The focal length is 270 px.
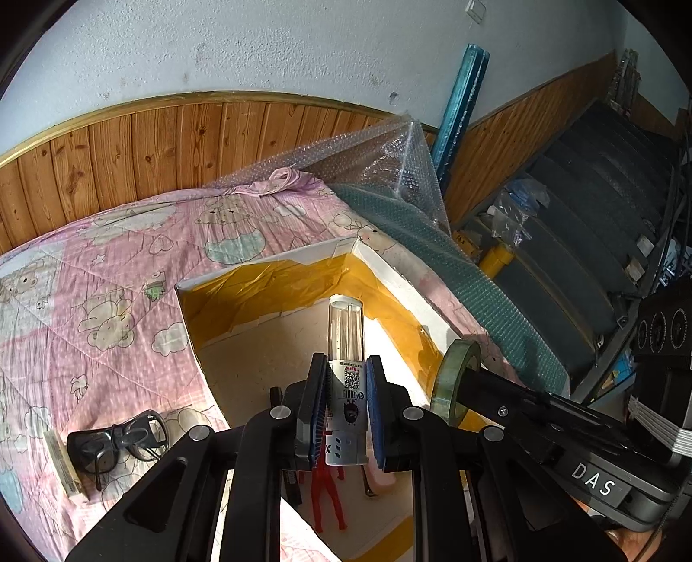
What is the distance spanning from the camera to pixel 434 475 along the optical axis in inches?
2.06

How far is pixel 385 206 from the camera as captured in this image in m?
0.674

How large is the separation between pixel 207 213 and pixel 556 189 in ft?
5.980

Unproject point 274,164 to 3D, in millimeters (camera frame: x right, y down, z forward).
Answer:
(-160, -289, 533)

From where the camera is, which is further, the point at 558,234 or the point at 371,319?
the point at 558,234

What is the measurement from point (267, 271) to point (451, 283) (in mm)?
416

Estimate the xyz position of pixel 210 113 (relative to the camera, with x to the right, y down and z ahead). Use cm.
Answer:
(-25.5, -34.0, 36.9)

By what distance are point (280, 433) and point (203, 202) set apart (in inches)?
21.28

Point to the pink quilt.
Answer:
(108,268)

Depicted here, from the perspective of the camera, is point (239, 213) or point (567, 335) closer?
point (239, 213)

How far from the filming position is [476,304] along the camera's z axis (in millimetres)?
519

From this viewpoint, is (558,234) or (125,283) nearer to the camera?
(125,283)

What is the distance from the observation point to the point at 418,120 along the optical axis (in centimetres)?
62.6

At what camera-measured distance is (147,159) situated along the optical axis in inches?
13.89

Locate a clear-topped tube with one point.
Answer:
[346, 346]

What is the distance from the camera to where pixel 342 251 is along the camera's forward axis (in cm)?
32.7

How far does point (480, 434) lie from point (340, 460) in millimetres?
61

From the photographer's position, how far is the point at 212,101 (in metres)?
0.352

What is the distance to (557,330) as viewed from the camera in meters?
1.101
